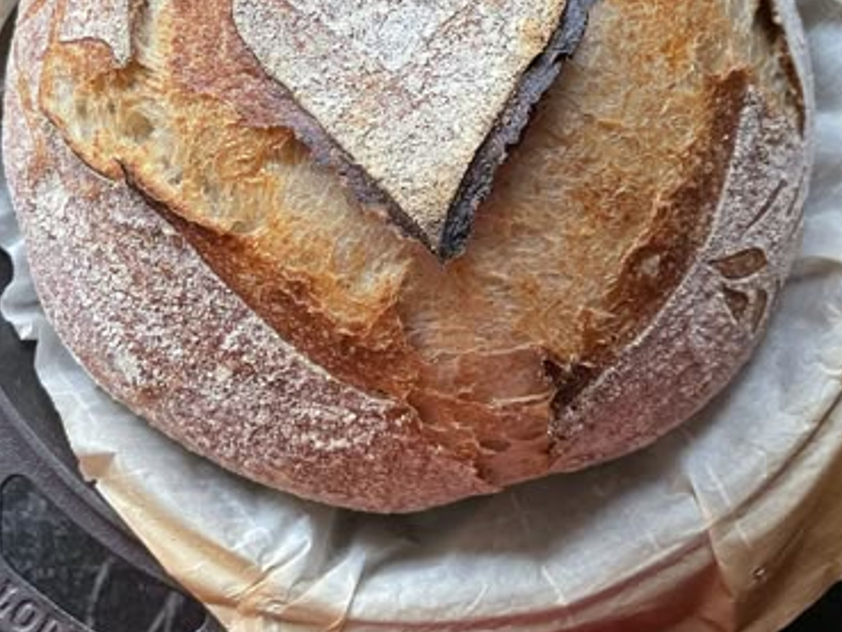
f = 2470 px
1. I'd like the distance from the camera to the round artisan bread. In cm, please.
67.1 cm
